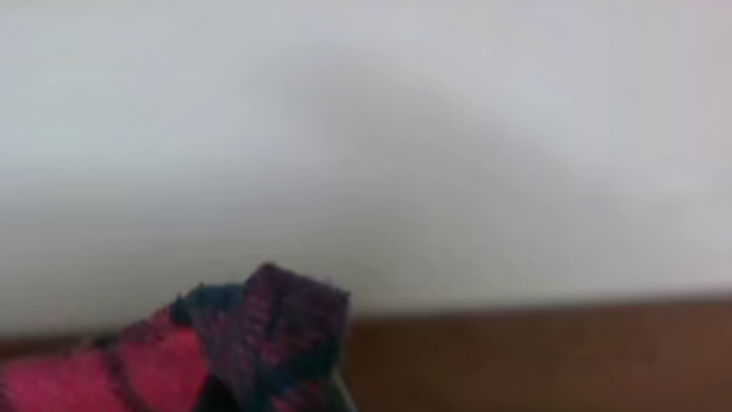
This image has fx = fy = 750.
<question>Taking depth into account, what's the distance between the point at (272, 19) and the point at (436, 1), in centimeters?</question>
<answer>9.9 cm</answer>
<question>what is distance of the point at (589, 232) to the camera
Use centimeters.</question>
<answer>63.8 cm</answer>
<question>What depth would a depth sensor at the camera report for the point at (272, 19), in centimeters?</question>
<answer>44.3 cm</answer>
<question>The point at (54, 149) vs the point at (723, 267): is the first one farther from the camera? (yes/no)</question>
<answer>No</answer>
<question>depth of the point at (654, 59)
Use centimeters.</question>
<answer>50.8 cm</answer>
